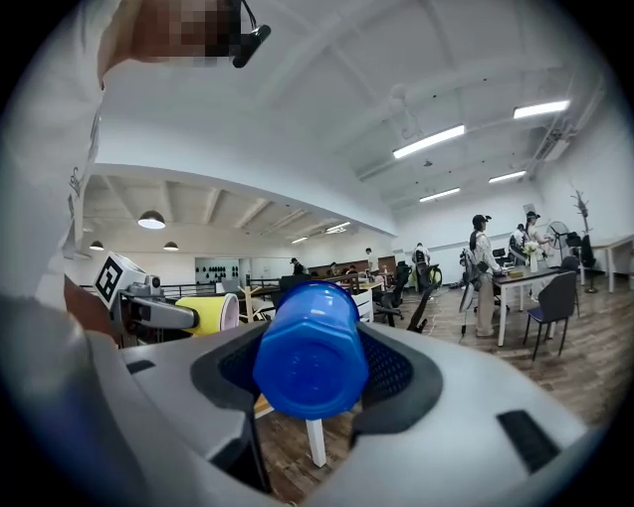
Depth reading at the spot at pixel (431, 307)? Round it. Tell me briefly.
It's 2.8 meters away.

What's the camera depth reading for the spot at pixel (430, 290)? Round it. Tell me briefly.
0.9 meters.

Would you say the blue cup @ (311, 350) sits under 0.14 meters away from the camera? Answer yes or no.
yes

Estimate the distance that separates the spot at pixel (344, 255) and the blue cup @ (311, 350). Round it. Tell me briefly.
Somewhere around 6.5 meters.

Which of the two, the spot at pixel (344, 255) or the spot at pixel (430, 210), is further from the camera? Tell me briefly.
That would be the spot at pixel (344, 255).

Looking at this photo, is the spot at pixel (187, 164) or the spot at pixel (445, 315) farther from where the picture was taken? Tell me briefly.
The more distant is the spot at pixel (445, 315).

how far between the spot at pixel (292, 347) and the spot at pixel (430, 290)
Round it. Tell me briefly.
Somewhere around 1.2 meters.

